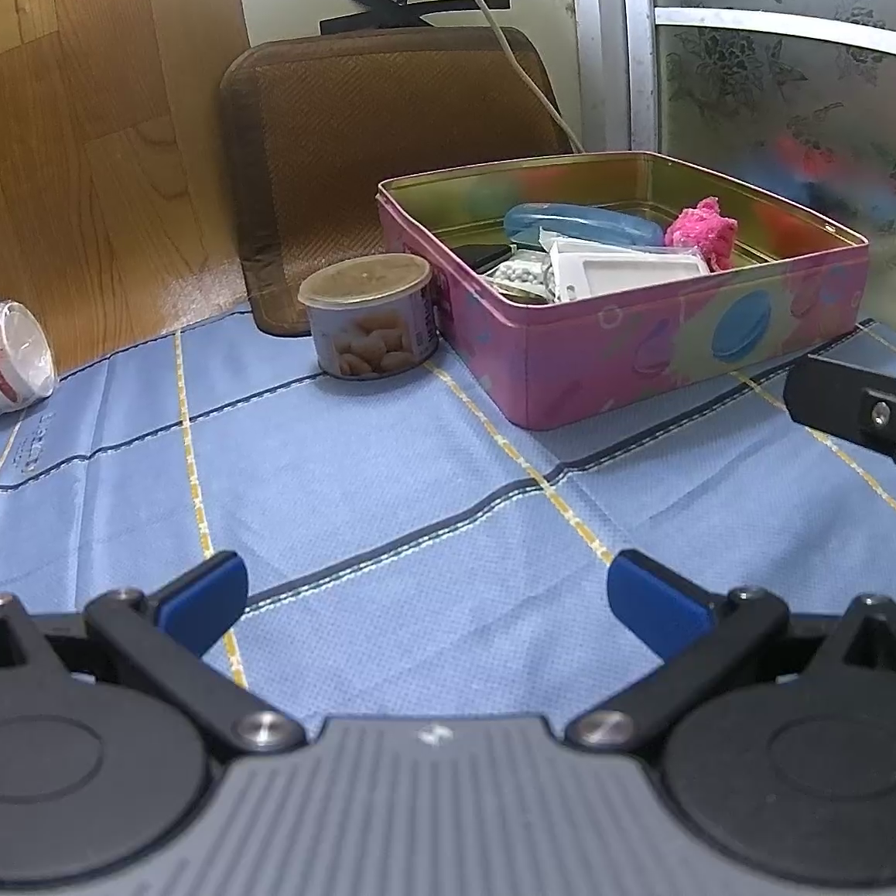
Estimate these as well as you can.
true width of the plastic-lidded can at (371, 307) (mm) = 73
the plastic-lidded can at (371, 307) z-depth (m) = 0.314
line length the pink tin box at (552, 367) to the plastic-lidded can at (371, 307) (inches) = 4.4
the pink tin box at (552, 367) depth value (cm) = 26.0
